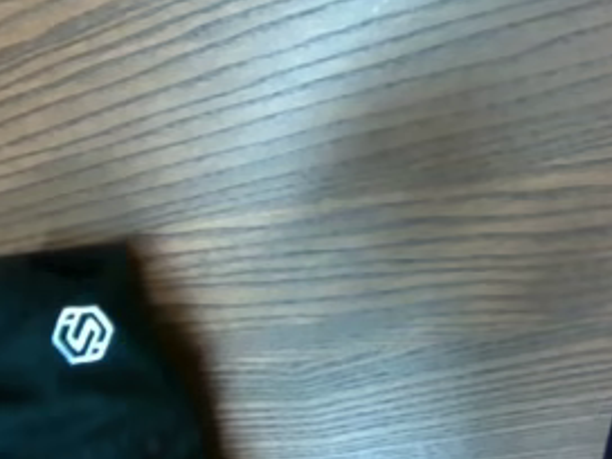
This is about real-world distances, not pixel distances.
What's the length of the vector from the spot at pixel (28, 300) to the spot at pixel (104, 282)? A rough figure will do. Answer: 33 millimeters
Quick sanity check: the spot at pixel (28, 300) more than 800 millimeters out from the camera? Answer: no
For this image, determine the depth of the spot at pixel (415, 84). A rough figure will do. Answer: 309 millimeters
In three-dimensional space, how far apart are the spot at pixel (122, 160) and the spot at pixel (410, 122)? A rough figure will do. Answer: 131 millimeters
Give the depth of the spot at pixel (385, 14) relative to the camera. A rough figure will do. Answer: 303 millimeters
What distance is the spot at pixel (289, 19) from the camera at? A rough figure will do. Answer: 308 millimeters
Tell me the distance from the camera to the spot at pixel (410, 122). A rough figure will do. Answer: 313 millimeters
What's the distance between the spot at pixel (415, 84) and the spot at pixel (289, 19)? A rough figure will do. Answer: 61 millimeters
